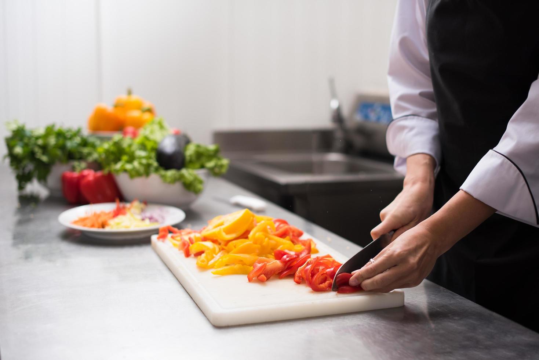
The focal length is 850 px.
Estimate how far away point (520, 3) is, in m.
1.421
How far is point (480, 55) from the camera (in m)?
1.478
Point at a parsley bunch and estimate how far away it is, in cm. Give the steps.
Pixel: (45, 149)
Opposite edges: (4, 157), (98, 143)
Apparent size = √((98 − 4)² + (157 − 143)²) = 95 px
True size ≈ 22.0 cm
Distance = focal length × true size / apparent size = 850 × 22.0 / 95 = 196.8 cm
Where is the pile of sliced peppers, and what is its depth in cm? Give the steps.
Pixel: (254, 249)
Opposite edges: (159, 230), (340, 265)
Apparent size = √((340 − 159)² + (265 − 230)²) = 184 px
True size ≈ 31.4 cm
Distance = focal length × true size / apparent size = 850 × 31.4 / 184 = 145.1 cm
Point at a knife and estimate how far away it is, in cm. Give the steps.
Pixel: (364, 256)
Opposite edges: (331, 286), (394, 231)
Apparent size = √((394 − 331)² + (286 − 231)²) = 84 px
True size ≈ 13.3 cm
Distance = focal length × true size / apparent size = 850 × 13.3 / 84 = 134.6 cm
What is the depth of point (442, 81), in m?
1.538
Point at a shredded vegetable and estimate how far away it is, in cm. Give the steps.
Pixel: (117, 217)
Opposite edges: (72, 223), (158, 223)
Apparent size = 158 − 72 = 86 px
True size ≈ 17.1 cm
Distance = focal length × true size / apparent size = 850 × 17.1 / 86 = 169.0 cm
